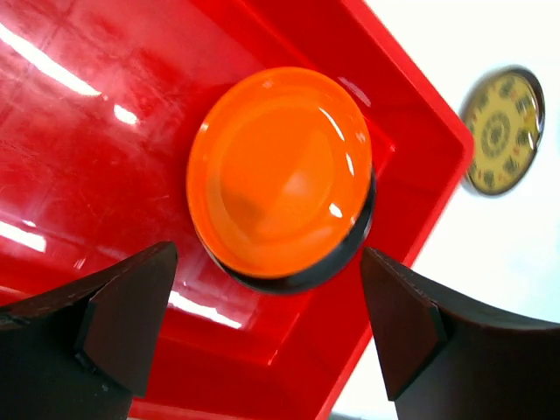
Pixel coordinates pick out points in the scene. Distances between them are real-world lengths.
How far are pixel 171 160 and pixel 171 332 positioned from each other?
140 millimetres

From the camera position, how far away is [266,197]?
0.248m

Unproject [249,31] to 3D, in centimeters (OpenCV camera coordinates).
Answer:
(-2.2, -13.3, 25.0)

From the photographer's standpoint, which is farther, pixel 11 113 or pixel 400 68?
pixel 400 68

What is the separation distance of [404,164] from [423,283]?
0.244 meters

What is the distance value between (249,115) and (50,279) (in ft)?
0.569

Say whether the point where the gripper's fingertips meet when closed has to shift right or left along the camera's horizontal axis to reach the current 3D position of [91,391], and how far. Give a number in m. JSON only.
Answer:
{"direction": "left", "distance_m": 0.041}

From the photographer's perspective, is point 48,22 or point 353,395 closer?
point 48,22

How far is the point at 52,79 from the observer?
0.667 feet

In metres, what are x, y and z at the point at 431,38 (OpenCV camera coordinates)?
(0.150, -0.173, 0.337)

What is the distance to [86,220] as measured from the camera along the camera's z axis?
230 mm

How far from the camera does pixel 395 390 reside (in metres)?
0.102

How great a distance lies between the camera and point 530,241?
1.730ft

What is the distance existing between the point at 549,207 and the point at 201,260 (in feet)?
1.786

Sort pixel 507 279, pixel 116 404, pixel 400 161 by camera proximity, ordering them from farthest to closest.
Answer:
pixel 507 279
pixel 400 161
pixel 116 404

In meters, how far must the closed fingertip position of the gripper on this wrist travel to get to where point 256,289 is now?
0.123

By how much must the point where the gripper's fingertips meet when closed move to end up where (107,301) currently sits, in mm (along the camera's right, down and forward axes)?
(-40, 7, -58)

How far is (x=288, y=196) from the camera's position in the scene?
0.843 ft

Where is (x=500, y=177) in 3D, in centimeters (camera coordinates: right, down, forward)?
(28.2, -4.6, 43.6)

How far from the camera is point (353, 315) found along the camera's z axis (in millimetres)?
297

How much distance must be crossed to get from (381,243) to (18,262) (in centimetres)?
27.1

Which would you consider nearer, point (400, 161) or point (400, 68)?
point (400, 68)

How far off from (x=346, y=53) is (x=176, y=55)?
12.0 centimetres

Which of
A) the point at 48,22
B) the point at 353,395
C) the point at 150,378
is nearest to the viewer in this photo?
the point at 48,22

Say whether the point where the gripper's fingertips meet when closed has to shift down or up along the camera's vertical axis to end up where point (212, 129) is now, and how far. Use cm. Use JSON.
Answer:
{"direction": "up", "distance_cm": 6.9}

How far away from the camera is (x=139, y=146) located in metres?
0.234

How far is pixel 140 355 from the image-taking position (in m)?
0.113
